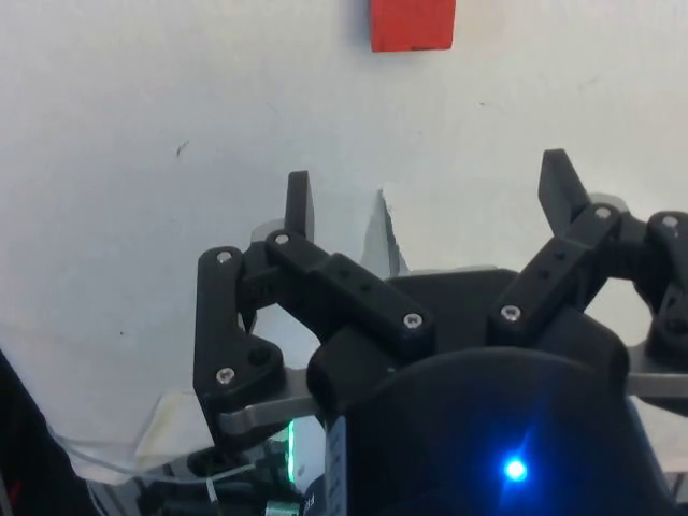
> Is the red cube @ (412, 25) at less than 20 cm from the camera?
no
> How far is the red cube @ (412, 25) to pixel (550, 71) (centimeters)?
Around 12.6 cm.
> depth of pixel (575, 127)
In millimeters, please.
About 487 mm.
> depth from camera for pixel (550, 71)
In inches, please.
Pixel (550, 71) sits about 18.1 in away.
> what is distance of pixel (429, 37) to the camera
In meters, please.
About 0.394 m from the camera.
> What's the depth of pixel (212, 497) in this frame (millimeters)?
746 mm or so.
